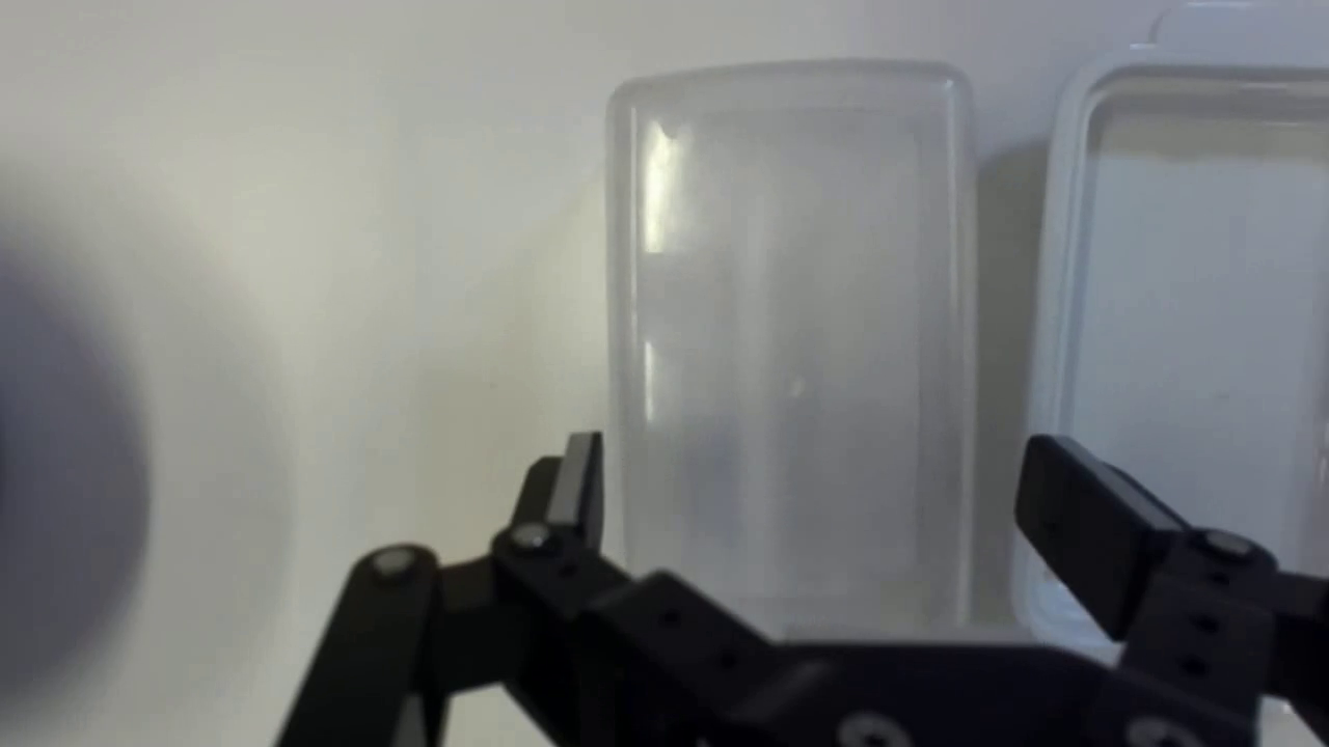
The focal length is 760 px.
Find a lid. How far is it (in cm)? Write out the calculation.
Pixel: (791, 164)
Edges: (612, 349), (973, 349)
Size in the image = 973 - 612 = 361 px
Physical size ≈ 10.8 cm
Distance = focal length * physical size / size in the image = 760 * 10.8 / 361 = 22.7 cm
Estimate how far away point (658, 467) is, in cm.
23.6
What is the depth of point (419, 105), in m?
0.23
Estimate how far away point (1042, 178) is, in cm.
21.4
